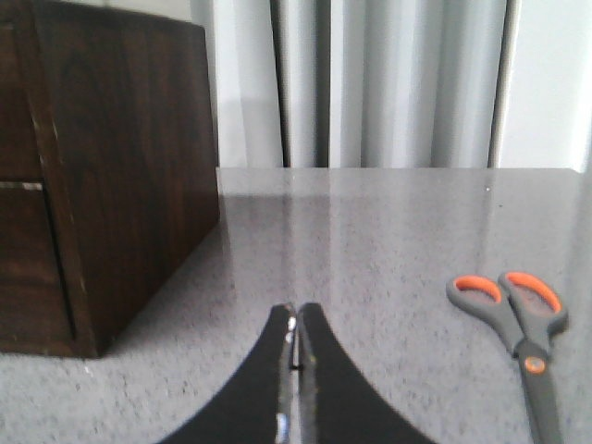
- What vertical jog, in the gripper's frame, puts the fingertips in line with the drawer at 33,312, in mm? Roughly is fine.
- down 86 millimeters
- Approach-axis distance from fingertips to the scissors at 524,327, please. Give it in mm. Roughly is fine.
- about 153 millimeters
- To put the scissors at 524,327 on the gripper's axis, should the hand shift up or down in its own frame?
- down
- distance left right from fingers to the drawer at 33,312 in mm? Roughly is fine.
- left 163 millimeters
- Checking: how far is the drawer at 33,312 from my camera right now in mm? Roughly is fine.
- about 282 millimeters
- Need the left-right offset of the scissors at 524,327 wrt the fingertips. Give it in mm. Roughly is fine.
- right 149 millimeters
